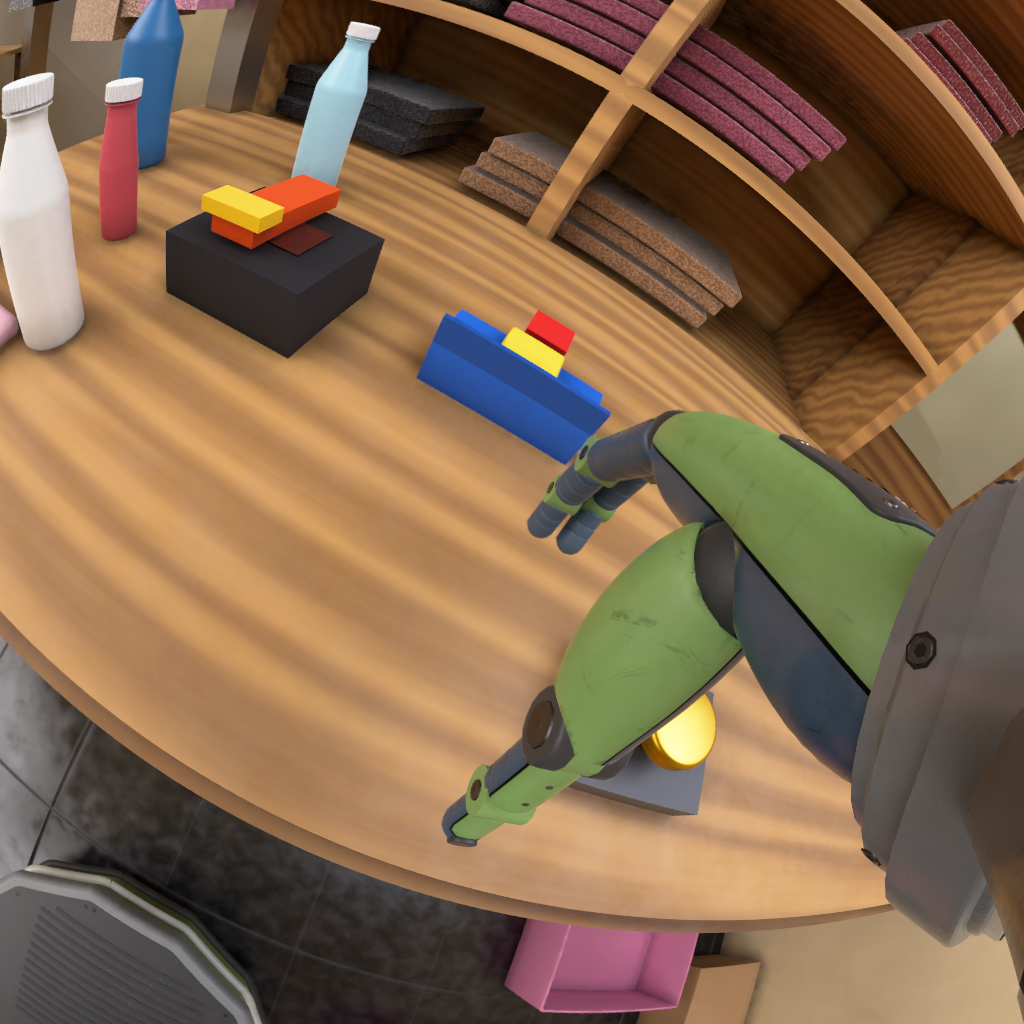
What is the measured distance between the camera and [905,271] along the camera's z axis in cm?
66.1

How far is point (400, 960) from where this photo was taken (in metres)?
0.681

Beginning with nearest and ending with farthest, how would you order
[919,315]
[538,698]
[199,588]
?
[538,698] → [199,588] → [919,315]

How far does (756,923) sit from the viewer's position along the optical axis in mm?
263

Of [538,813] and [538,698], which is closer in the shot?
[538,698]

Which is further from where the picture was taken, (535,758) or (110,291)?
(110,291)

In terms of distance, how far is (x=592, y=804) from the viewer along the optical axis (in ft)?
0.811

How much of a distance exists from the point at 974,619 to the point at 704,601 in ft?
0.162

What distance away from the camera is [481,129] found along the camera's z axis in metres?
0.941

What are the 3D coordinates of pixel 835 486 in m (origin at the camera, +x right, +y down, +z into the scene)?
(0.052, -0.004, 0.064)

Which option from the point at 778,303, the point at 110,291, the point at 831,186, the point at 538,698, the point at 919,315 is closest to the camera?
the point at 538,698

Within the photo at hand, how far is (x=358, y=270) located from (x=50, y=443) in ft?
0.878

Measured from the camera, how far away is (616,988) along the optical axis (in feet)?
2.558

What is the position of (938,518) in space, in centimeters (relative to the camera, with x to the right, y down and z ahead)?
(122.4, 1.9, 96.3)

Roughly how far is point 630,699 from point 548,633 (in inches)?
8.61

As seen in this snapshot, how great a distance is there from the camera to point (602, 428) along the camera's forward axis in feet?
1.425

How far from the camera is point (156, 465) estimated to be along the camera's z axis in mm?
229

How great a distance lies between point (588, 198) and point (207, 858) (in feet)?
4.781

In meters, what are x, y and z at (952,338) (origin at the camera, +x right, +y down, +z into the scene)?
(0.742, -0.292, 0.508)

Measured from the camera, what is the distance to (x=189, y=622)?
20.1cm

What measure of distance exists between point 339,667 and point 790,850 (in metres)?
0.396

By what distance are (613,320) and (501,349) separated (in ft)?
1.048
